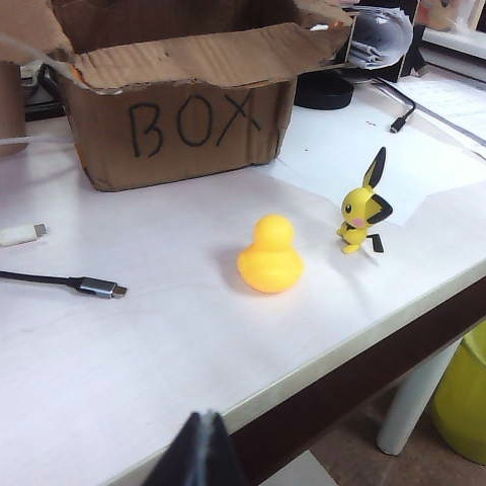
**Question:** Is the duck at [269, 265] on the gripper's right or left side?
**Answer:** right

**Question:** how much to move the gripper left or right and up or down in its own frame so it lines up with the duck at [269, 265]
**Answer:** right 1.8 cm, then down 7.6 cm

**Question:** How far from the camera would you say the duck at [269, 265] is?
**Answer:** 29.6 cm

